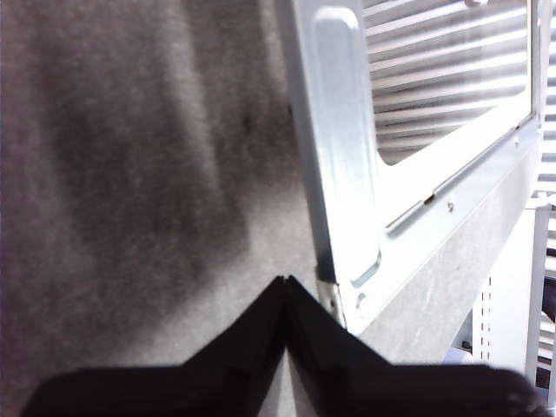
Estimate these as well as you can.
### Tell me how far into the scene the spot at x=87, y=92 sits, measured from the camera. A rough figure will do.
around 10 cm

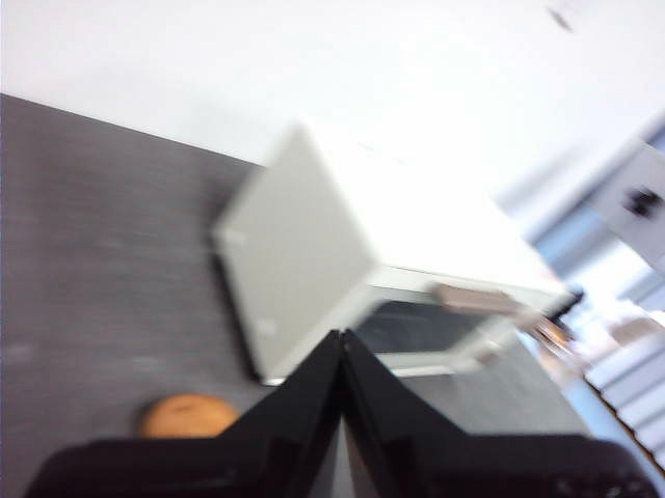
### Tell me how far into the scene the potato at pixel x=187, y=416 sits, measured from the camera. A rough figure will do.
around 34 cm

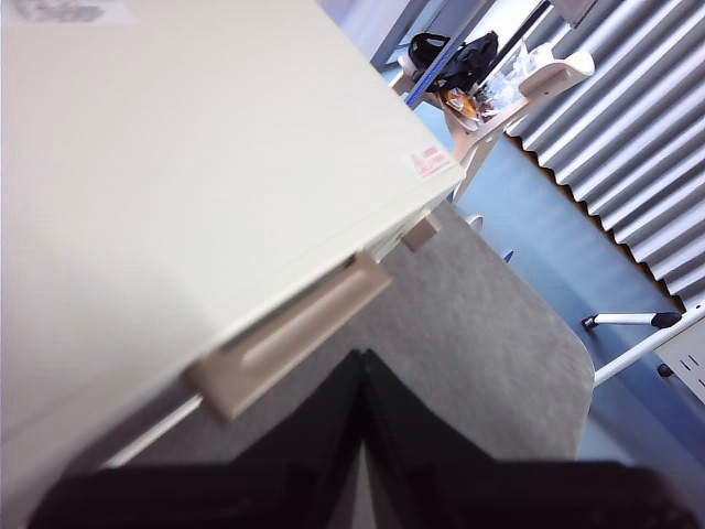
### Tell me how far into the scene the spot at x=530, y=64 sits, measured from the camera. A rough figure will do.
around 161 cm

